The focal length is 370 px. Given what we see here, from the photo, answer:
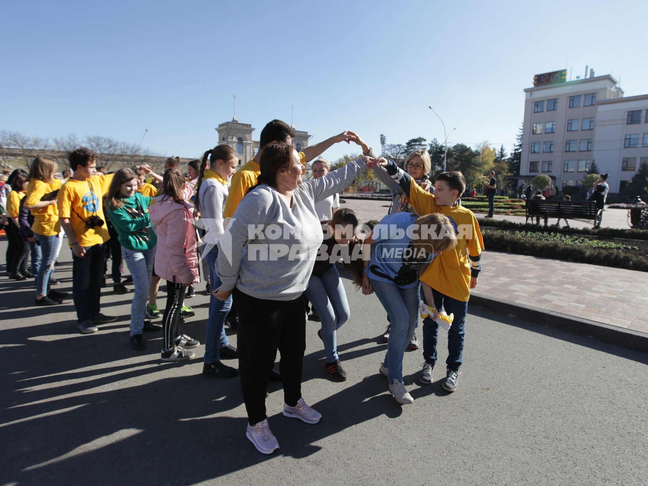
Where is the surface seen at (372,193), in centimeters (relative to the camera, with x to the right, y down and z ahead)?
(743, -755, 5623)

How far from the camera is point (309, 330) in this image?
4.48m

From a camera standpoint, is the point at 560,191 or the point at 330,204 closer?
the point at 330,204

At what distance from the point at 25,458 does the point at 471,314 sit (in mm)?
4701

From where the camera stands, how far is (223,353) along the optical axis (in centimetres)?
375

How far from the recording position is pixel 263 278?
7.33 ft

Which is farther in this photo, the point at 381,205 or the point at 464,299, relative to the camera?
the point at 381,205

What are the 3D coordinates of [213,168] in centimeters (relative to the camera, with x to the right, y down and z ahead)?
(-105, -71, 351)

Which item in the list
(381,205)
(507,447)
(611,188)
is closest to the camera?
(507,447)

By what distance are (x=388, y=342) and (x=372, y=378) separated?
1.61 feet

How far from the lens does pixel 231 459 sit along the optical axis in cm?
230

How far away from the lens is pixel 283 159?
2265mm

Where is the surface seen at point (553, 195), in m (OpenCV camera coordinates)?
(22.03, -4.57, 35.22)

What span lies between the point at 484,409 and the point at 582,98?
7023 centimetres

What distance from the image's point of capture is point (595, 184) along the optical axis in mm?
13206

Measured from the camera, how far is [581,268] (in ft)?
23.0

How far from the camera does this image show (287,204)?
7.50ft

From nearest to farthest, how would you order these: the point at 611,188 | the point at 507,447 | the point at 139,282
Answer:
the point at 507,447, the point at 139,282, the point at 611,188

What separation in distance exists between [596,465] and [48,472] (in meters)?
3.30

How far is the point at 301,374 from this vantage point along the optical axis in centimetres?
266

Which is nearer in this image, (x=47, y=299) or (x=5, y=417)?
(x=5, y=417)

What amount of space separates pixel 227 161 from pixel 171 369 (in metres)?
2.03

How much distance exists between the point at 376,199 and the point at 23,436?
35235 millimetres
